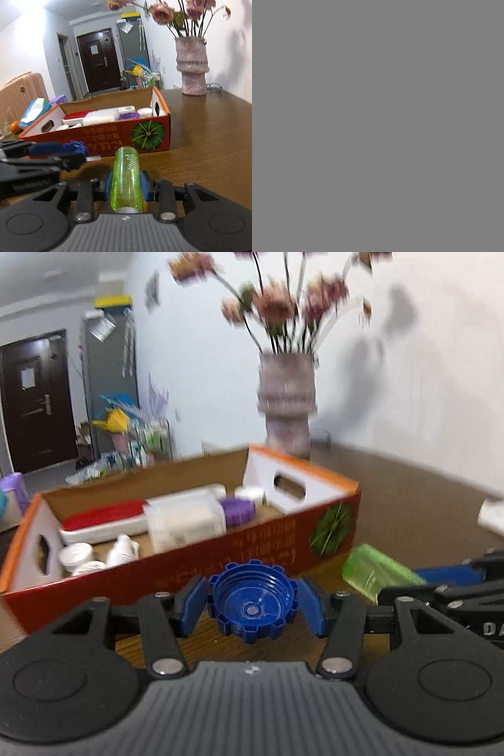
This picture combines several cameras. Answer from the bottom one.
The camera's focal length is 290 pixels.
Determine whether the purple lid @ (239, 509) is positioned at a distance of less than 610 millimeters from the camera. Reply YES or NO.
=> YES
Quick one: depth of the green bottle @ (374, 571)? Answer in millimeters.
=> 183
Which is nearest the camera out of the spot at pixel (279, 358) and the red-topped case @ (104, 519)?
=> red-topped case @ (104, 519)
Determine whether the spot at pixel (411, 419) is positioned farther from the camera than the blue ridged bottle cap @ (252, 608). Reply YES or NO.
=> YES
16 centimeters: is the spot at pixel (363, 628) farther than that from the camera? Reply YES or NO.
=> NO
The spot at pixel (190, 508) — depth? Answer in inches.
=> 12.5
